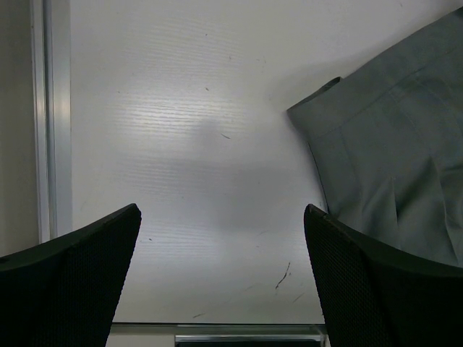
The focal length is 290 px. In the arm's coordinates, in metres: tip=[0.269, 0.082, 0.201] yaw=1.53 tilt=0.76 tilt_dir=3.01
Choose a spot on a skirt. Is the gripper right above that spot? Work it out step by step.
Skirt: at (391, 144)
Where the gripper would land: (213, 170)
Gap right in the image ~ 0.209 m
Gap up in the image ~ 0.033 m
Image right, in the arm's axes = (cos(yaw), sin(yaw)) = (cos(1.53), sin(1.53)) = (0.041, 0.999)
Image up, in the arm's axes = (-sin(yaw), cos(yaw)) = (-0.999, 0.041)
Move = gap right * image right + gap up * image up = 0.209 * (0.041, 0.999) + 0.033 * (-0.999, 0.041) = (-0.024, 0.210) m
Goal = tip + move = (0.269, 0.082) + (-0.024, 0.210) = (0.245, 0.292) m
Distance to move = sqrt((-0.024)**2 + 0.210**2) = 0.211 m
Lined up (within 0.02 m)? 0.211 >= 0.02, so no
